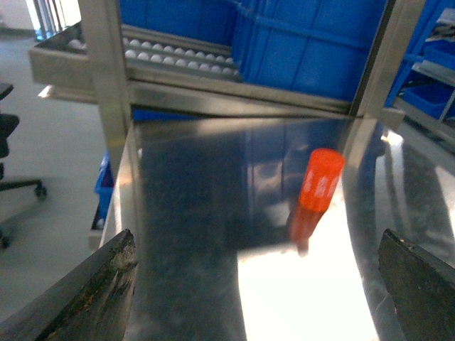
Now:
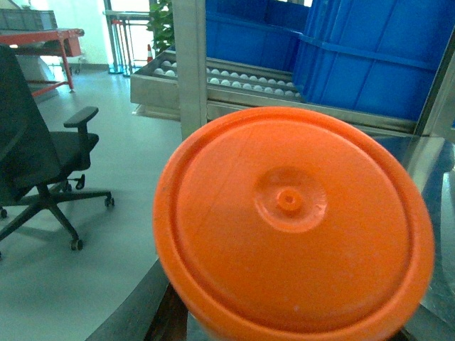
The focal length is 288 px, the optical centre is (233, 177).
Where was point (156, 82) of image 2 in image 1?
[63, 58]
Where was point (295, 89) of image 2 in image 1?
[234, 65]
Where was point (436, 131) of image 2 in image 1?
[370, 111]
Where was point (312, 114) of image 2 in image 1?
moved
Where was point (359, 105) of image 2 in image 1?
[296, 85]
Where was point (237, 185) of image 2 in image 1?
moved
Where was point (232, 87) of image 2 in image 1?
[163, 63]
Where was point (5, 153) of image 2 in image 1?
out of view
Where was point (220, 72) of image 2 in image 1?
[151, 45]
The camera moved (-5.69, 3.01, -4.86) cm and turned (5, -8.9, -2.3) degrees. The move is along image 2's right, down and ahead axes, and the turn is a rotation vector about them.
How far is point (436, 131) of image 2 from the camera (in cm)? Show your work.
Match in image 1: (370, 111)
Lens distortion: small
With the camera's turn undone = (370, 111) rotated by (-5, 8.9, 2.3) degrees = (429, 139)
Shift in y = 139 − 131 = 8 px, too small to triangulate
Depth by eye ≈ 74.8 cm
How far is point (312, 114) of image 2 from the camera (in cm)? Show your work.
Match in image 1: it moved, so can't triangulate
Depth by eye ≈ 6.7 cm
